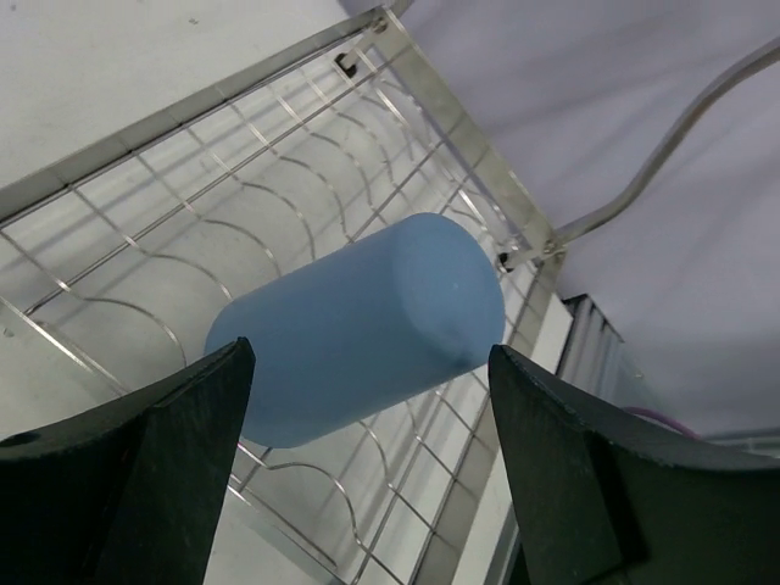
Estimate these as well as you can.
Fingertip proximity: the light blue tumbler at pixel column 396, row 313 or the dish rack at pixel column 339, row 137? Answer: The light blue tumbler
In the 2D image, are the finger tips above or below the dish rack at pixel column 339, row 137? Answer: Below
